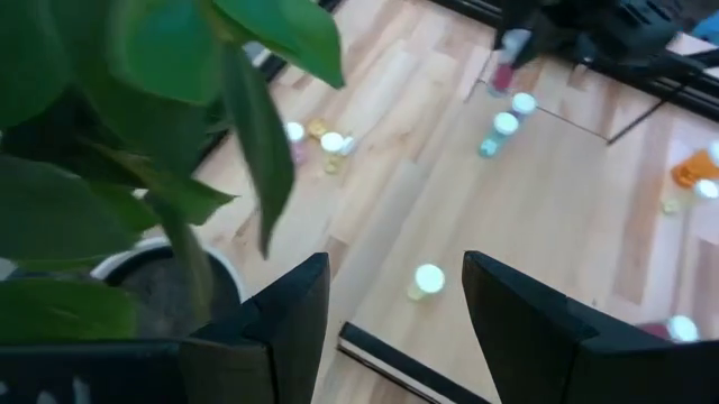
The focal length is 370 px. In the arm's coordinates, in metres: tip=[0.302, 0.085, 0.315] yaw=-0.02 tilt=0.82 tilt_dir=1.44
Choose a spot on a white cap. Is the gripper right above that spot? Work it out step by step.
White cap: pixel (428, 274)
Where the gripper would land: (356, 333)
Error right in the picture ~ 0.073 m
Error up in the picture ~ 0.061 m
Picture right, in the arm's axes = (cos(yaw), sin(yaw)) = (cos(-0.02), sin(-0.02)) = (1.000, -0.020)
Picture up, in the arm's axes = (-sin(yaw), cos(yaw)) = (0.020, 1.000)
Move = error right * picture right + error up * picture up = 0.073 * (1.000, -0.020) + 0.061 * (0.020, 1.000) = (0.074, 0.060) m
New position = tip + move = (0.302, 0.085) + (0.074, 0.060) = (0.376, 0.145) m
Distance to move = sqrt(0.074**2 + 0.060**2) = 0.095 m
Lined up (within 0.02 m)? 0.095 >= 0.02, so no
